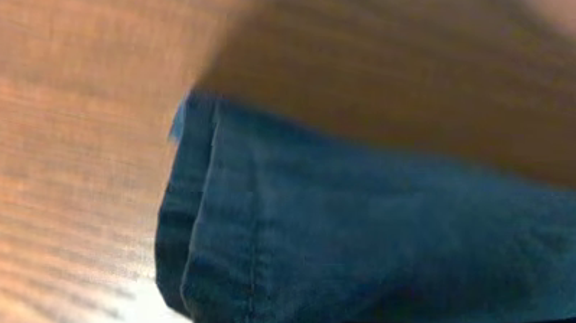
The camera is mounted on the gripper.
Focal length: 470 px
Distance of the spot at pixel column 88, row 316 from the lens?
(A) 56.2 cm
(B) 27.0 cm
B
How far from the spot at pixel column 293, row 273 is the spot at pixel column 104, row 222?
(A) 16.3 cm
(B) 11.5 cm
B
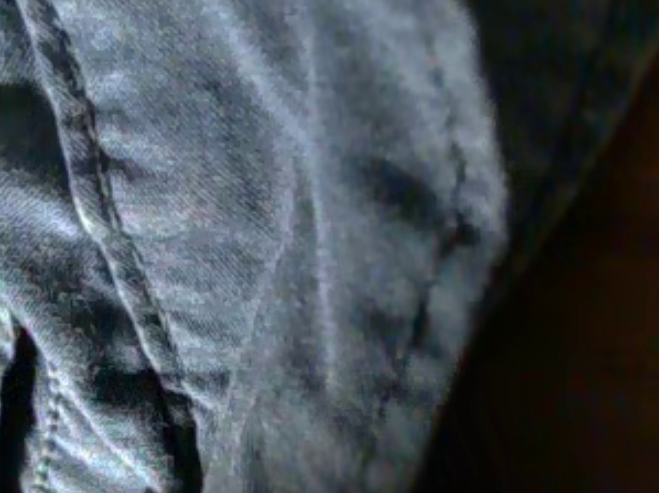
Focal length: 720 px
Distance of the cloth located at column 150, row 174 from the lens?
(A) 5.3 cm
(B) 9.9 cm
B
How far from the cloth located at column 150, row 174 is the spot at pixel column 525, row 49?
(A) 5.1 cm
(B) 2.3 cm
A
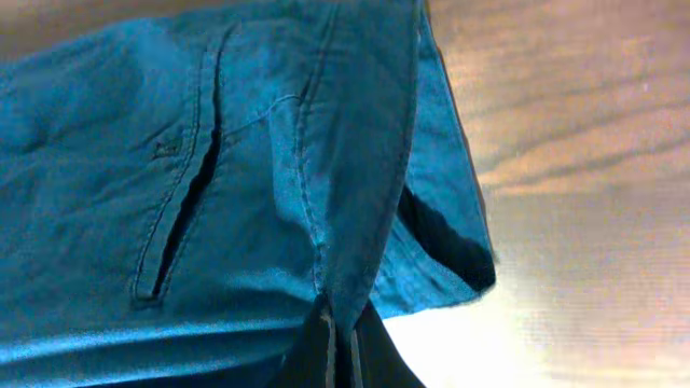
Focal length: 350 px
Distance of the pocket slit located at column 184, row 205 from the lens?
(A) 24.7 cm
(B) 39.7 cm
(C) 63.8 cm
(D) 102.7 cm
A
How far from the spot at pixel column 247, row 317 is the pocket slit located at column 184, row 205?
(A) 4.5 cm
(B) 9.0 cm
B
